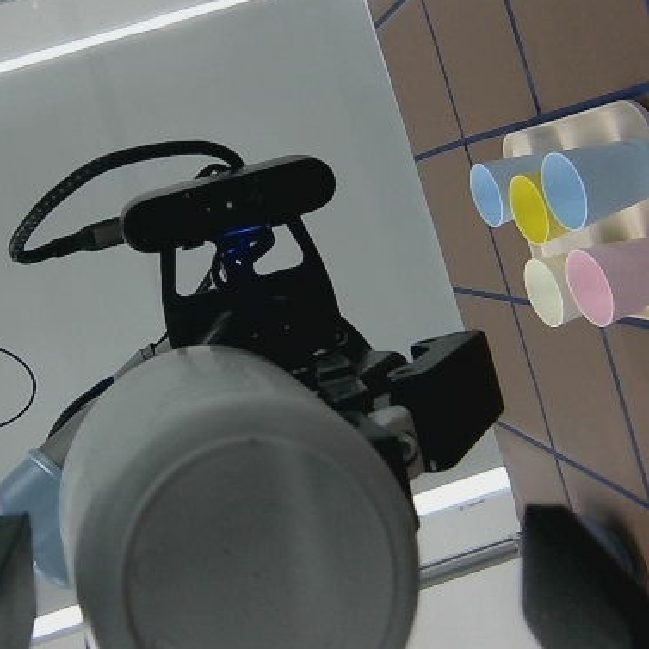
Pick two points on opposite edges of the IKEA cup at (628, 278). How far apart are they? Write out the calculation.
Physical span ≈ 6.7 cm
Edges: (614, 243), (641, 310)
Apparent span = sqrt((641 - 614)^2 + (310 - 243)^2) = 72 px
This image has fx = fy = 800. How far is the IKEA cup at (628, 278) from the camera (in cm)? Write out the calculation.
Distance from the camera = focal length * physical span / apparent span = 800 * 6.7 / 72 = 74.4 cm
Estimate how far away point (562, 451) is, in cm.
116.2
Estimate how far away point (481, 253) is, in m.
1.242
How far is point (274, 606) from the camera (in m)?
0.168
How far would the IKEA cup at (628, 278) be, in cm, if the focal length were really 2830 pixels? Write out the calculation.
Distance from the camera = focal length * physical span / apparent span = 2830 * 6.7 / 72 = 263.3 cm
